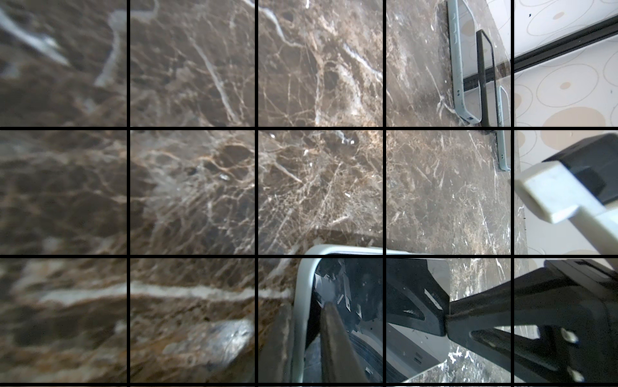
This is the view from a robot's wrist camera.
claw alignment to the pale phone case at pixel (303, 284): Left: 0.0 inches, then up: 0.4 inches
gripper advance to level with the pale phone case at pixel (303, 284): 0.3 inches
